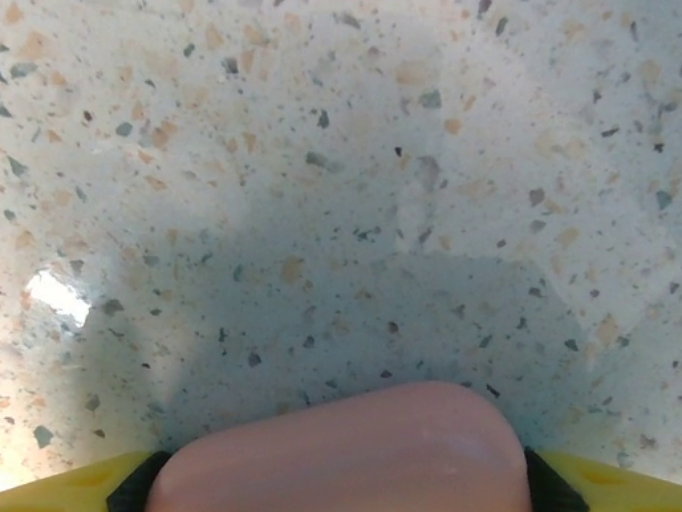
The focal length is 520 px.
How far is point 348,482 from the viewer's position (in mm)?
72

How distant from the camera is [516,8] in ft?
0.24

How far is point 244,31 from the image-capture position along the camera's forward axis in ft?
0.24

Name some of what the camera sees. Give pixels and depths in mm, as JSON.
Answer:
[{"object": "pink case", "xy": [336, 491], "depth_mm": 72}]

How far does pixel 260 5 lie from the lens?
0.07 metres

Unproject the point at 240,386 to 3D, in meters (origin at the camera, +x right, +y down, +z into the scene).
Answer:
(-0.017, 0.022, 0.087)

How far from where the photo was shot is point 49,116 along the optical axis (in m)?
0.07

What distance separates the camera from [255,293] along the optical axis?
82mm

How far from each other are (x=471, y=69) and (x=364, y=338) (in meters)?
0.04

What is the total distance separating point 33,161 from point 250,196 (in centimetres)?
3.2

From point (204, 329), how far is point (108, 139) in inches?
1.27

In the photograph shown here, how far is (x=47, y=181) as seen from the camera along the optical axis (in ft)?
0.25

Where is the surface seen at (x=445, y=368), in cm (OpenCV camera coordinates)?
(1.8, 1.9, 8.7)

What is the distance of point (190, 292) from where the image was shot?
0.269ft

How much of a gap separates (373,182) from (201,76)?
29 mm
